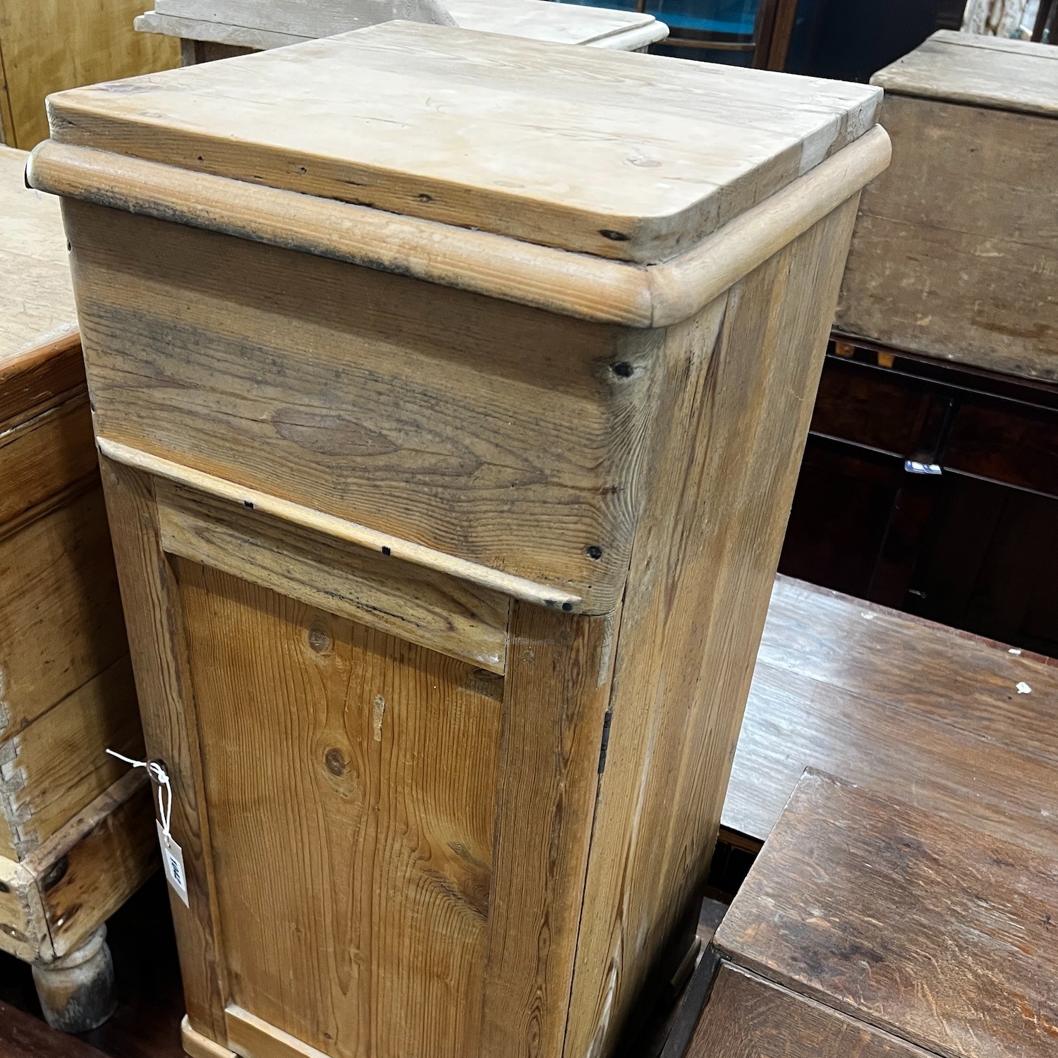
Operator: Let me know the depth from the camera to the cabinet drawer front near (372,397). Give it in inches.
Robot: That's 32.8 in.
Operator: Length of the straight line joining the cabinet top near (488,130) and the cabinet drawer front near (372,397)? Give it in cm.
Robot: Best guess: 15.8 cm.
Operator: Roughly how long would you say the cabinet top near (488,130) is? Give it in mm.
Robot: 424 mm.
